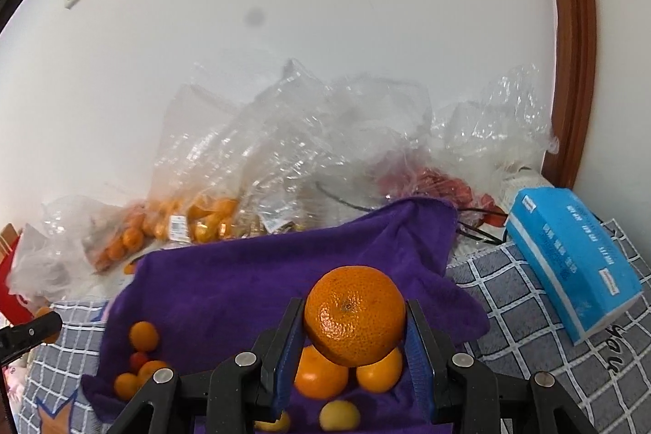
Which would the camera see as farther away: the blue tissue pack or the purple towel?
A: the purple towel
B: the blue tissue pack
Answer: A: the purple towel
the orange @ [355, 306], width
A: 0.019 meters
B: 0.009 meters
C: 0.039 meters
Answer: C: 0.039 meters
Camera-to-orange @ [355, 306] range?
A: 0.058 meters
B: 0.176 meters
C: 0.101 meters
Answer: C: 0.101 meters
